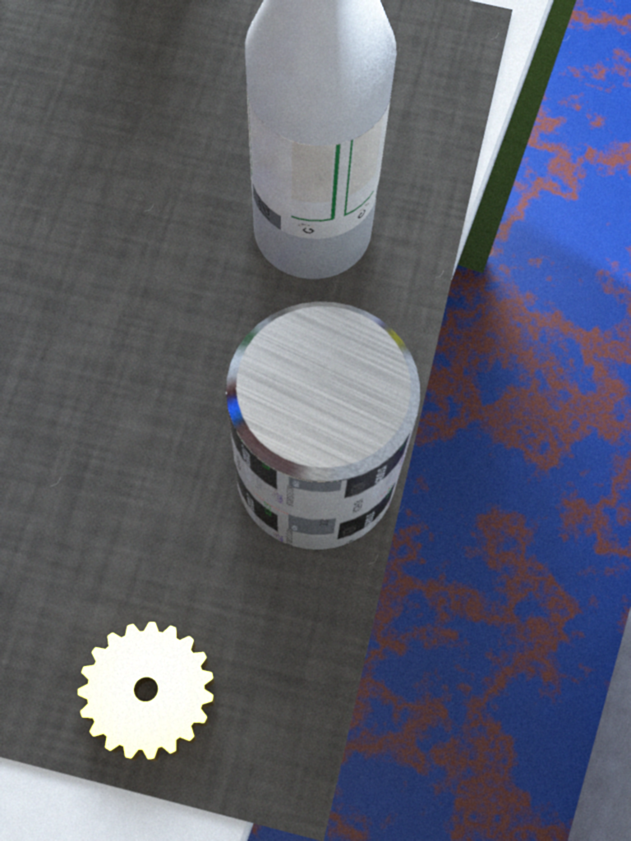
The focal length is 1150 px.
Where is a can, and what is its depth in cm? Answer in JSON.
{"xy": [320, 421], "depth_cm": 42.8}
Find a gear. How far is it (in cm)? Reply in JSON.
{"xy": [125, 682], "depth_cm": 48.6}
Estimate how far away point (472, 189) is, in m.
0.597
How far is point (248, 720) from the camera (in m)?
0.496
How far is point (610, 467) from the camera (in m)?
1.408
